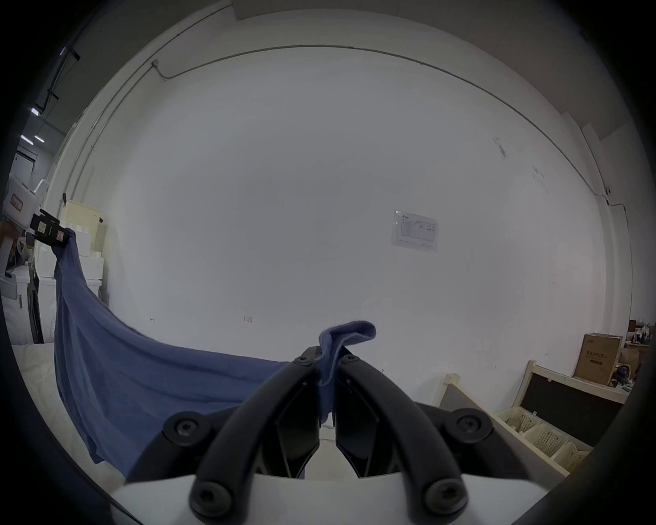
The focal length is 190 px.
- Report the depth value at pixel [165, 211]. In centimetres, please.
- 84.4 cm.
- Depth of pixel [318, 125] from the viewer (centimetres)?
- 86.8 cm.
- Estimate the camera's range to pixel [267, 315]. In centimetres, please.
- 78.7 cm.
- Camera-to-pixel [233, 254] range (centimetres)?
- 81.3 cm.
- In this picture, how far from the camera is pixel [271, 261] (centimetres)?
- 80.8 cm.
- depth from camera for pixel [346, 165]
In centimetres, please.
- 84.2 cm.
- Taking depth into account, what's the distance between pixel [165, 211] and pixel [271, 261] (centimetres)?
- 76.2 cm.
